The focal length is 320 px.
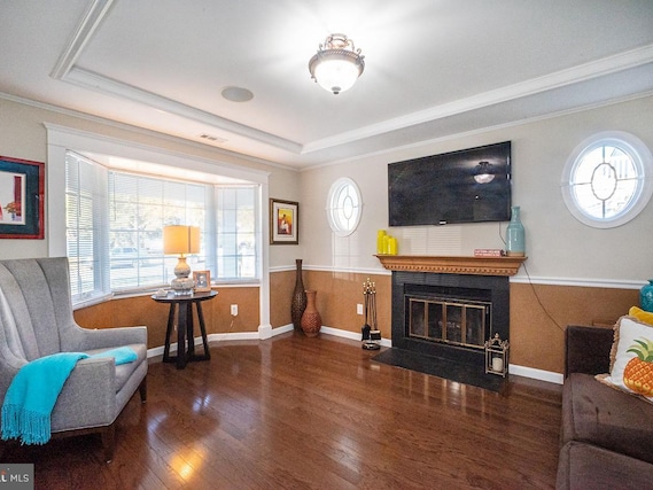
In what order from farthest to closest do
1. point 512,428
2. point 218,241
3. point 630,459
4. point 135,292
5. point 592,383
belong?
point 218,241 → point 135,292 → point 512,428 → point 592,383 → point 630,459

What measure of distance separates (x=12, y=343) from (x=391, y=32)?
2926mm

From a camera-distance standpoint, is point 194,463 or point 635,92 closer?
point 194,463

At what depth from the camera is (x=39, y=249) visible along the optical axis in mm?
2529

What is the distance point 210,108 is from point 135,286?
6.93 feet

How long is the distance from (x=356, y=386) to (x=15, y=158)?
10.8 ft

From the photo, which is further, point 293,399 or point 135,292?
point 135,292

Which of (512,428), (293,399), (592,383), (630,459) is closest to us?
(630,459)

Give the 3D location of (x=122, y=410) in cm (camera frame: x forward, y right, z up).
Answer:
(220, -143, -116)

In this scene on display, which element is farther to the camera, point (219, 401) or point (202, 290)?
point (202, 290)

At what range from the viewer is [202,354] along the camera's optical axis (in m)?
3.52

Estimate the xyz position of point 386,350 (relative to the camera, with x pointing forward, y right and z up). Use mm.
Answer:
(3761, 702, -1248)

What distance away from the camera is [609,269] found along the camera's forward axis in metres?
2.67

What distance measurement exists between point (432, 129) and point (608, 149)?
1.45m

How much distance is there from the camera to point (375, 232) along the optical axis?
408 centimetres

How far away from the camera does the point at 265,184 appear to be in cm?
435

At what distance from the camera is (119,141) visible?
3.00 meters

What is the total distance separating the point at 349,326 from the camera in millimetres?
4299

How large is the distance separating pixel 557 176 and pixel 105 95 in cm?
384

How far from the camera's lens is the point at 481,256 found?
3.13 m

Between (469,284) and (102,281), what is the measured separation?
3.76 metres

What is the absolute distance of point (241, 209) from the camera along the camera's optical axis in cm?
427

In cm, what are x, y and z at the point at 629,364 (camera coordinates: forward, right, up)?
(170, 159, -63)
